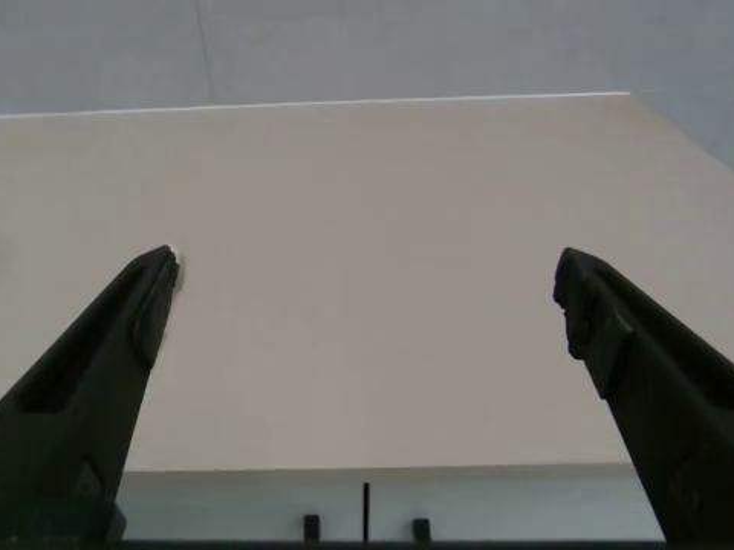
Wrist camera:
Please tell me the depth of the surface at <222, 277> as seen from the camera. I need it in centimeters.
Approximately 43.3 cm.
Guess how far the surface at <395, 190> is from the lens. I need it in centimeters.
Approximately 54.1 cm.
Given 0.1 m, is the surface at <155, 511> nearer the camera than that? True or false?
False.
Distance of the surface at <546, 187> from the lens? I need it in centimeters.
Approximately 55.4 cm.
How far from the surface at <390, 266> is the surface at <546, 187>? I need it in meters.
Approximately 0.219 m.
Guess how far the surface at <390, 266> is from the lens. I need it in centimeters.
Approximately 45.1 cm.
